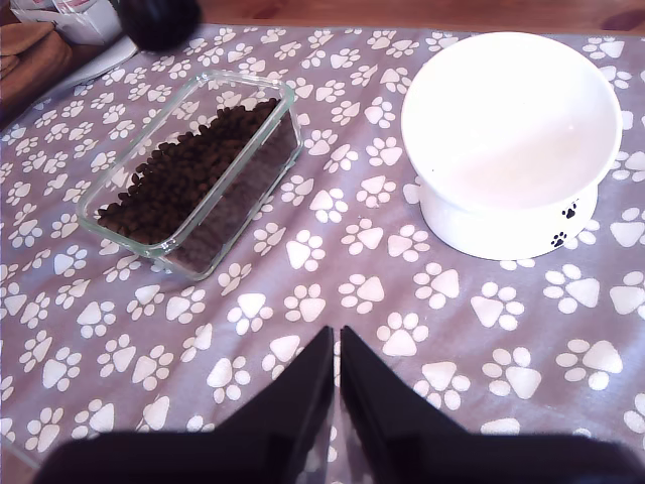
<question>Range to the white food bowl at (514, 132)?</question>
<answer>31.4 centimetres</answer>
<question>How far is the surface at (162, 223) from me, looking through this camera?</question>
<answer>35.8 centimetres</answer>
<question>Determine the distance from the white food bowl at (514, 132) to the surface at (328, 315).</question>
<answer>18.0 centimetres</answer>
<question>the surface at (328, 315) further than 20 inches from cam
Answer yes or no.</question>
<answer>no</answer>
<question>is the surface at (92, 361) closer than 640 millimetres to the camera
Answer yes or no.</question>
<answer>yes</answer>
